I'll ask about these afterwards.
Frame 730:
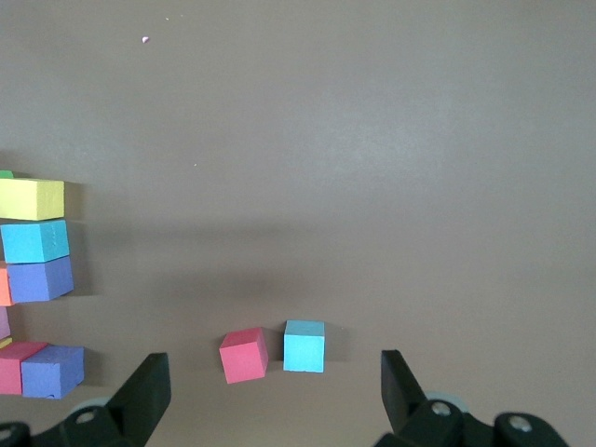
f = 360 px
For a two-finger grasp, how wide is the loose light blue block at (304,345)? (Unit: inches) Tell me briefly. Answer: 2.5 inches
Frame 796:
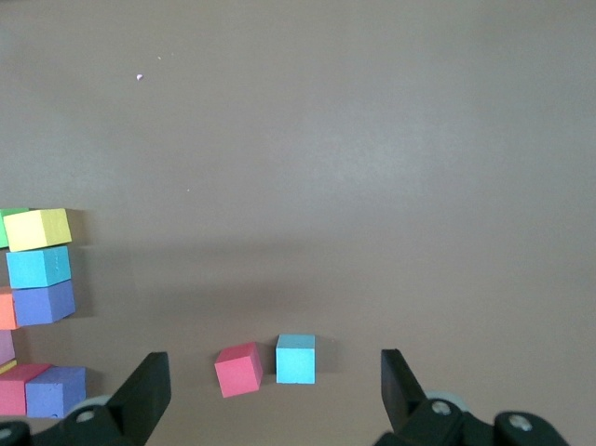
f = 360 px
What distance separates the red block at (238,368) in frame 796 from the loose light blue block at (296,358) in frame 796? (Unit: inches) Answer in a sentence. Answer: I get 3.7 inches.
